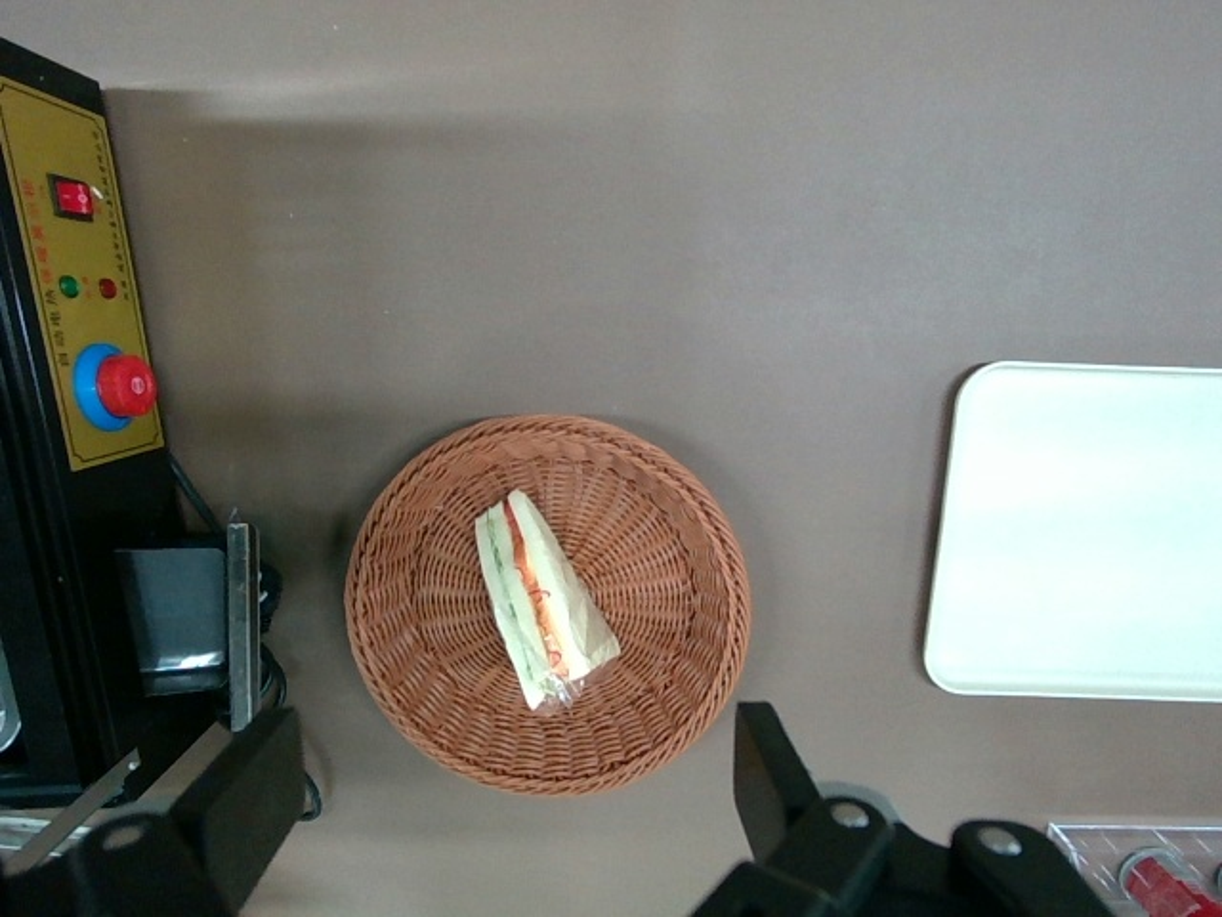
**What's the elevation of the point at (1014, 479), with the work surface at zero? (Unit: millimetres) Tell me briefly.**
It's 0 mm up.

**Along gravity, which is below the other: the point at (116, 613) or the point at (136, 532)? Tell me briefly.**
It's the point at (136, 532).

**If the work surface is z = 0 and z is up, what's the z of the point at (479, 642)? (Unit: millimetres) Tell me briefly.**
Its height is 16 mm.

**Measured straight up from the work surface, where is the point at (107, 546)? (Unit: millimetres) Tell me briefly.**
Its height is 90 mm.

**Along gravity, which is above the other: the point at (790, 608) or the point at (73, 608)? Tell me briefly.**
The point at (73, 608) is higher.

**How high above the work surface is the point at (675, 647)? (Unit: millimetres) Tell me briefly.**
It's 17 mm up.

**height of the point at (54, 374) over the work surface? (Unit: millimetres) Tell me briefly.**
Its height is 110 mm.

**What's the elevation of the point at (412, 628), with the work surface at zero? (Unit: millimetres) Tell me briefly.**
It's 20 mm up.

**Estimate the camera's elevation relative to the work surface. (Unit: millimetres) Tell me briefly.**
The camera is at 559 mm.

